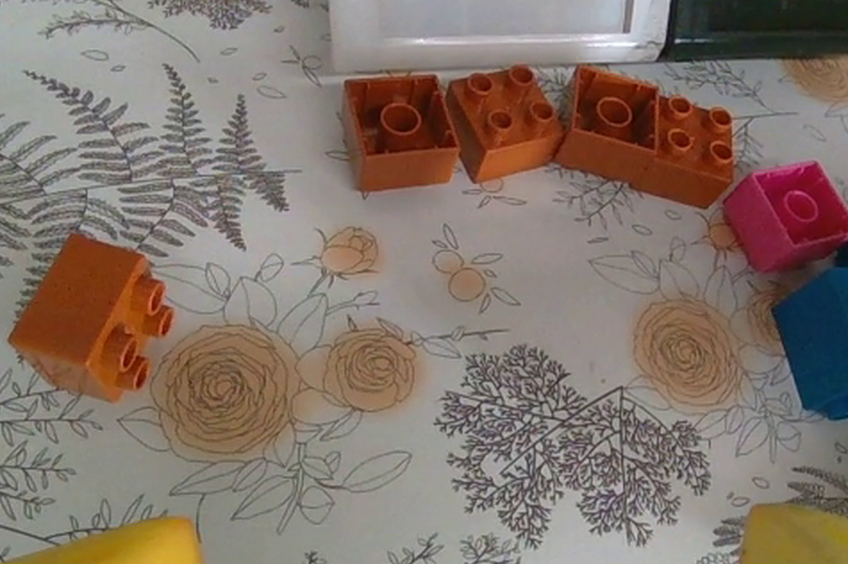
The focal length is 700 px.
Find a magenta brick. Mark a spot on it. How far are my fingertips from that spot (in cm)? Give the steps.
Where the fingertips would meet: pixel (471, 546), depth ~ 9.4 cm
Magenta brick: pixel (786, 215), depth ~ 24.2 cm
Forward = object depth - fingertip depth = 24.2 - 9.4 = 14.8 cm
Right of the fingertips ~ 11.3 cm
Down from the fingertips ~ -6.1 cm
Distance = sqrt(forward**2 + right**2 + down**2) = sqrt(14.8**2 + 11.3**2 + (-6.1)**2) = 19.6 cm
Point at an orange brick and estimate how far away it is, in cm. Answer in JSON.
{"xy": [97, 309], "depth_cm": 16.7}
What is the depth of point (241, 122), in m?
0.237
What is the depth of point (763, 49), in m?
0.270
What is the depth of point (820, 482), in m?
0.222
